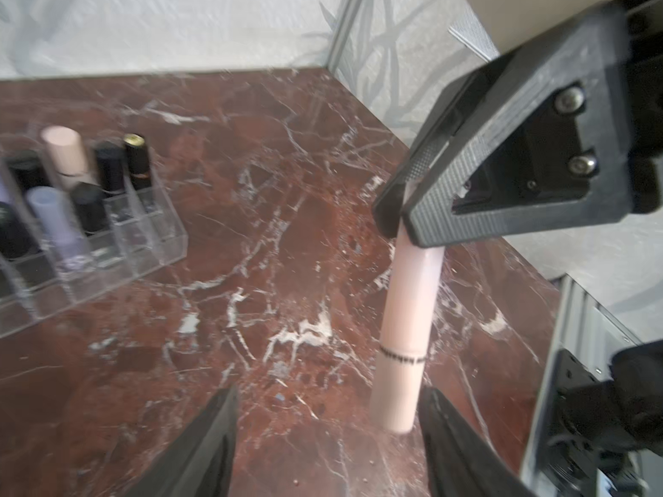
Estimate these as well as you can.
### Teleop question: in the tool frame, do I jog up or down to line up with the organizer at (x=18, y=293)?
Down

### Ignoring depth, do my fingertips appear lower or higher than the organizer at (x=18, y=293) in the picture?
Lower

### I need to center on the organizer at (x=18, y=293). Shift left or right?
Left

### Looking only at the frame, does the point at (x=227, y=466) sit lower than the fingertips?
Yes

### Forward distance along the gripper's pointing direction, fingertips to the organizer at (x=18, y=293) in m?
About 0.120 m

